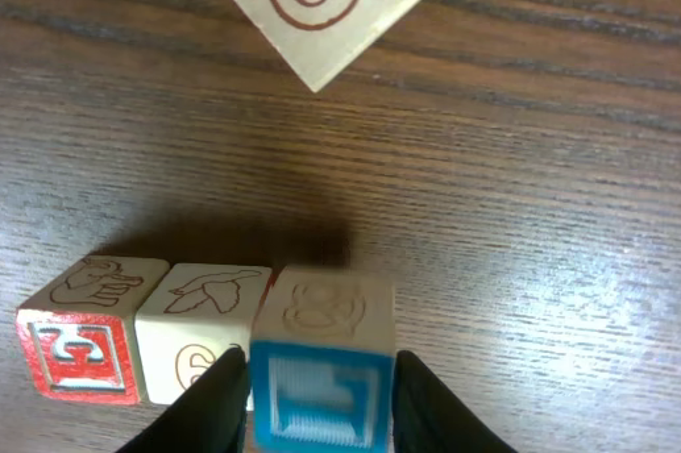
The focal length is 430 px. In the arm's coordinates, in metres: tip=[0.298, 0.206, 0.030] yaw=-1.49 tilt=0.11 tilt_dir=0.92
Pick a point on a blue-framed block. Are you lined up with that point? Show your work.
Blue-framed block: pixel (319, 386)
Spot straight below the gripper: (316, 371)
Gap right in the picture ~ 0.001 m
Gap up in the picture ~ 0.001 m
Picture right, in the arm's axes = (cos(yaw), sin(yaw)) = (cos(-1.49), sin(-1.49)) = (0.081, -0.997)
Picture up, in the arm's axes = (-sin(yaw), cos(yaw)) = (0.997, 0.081)
Move = gap right * picture right + gap up * picture up = 0.001 * (0.081, -0.997) + 0.001 * (0.997, 0.081) = (0.001, -0.001) m
Target = tip + move = (0.298, 0.206) + (0.001, -0.001) = (0.299, 0.205) m
Distance to move = sqrt(0.001**2 + (-0.001)**2) = 0.001 m
Lined up (within 0.02 m)? 0.001 < 0.02, so yes
